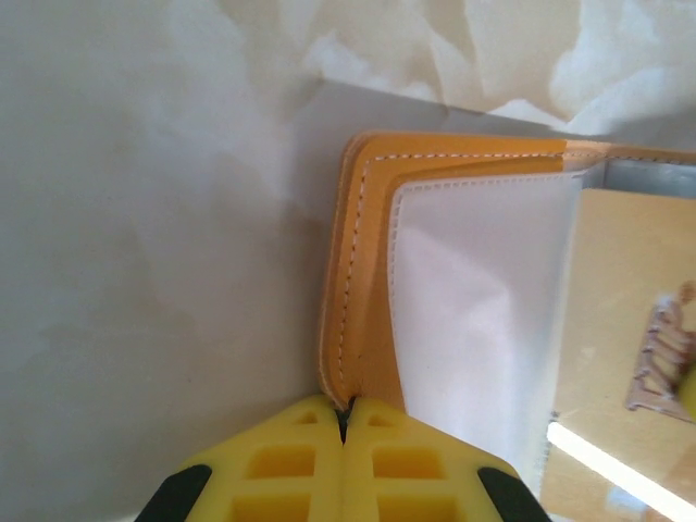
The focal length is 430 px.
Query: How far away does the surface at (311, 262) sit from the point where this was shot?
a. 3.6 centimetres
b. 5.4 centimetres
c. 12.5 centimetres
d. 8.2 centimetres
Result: d
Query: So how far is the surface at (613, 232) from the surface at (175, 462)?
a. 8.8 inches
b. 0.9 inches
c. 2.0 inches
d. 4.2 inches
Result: d
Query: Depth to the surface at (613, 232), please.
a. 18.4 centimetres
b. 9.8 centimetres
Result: b
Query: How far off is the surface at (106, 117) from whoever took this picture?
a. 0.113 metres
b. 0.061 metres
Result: b
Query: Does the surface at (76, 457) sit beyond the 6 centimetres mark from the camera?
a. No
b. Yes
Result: b
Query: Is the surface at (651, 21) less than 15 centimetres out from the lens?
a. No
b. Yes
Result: b
